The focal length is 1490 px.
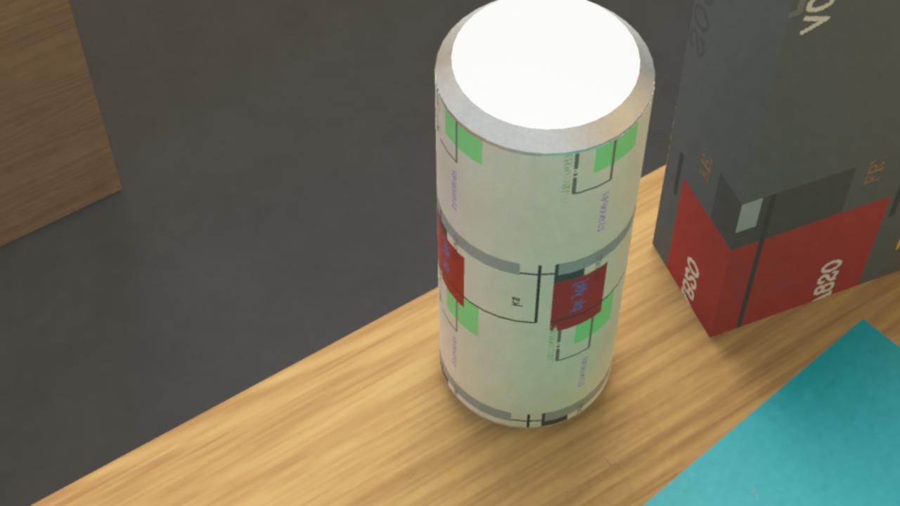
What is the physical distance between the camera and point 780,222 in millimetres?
431

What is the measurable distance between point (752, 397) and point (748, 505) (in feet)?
0.122

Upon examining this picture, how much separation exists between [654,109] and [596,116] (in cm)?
143.6

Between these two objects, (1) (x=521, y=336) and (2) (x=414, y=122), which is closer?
(1) (x=521, y=336)

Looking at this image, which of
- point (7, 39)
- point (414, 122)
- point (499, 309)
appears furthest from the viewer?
point (414, 122)

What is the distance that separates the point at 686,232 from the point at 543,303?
0.084 meters

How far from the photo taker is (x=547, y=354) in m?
0.413

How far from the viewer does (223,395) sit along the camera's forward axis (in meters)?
1.527

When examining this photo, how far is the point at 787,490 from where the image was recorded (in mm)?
437

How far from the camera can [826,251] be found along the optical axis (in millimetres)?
455

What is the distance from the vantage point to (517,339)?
1.337 feet

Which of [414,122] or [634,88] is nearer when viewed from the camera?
[634,88]

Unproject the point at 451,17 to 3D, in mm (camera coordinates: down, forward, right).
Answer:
(-293, 1853, 2)

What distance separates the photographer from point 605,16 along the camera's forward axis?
366 mm

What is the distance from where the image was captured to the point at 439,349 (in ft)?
1.494

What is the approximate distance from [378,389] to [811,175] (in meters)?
0.144

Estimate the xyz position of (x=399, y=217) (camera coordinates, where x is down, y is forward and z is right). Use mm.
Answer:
(-40, 1665, -57)

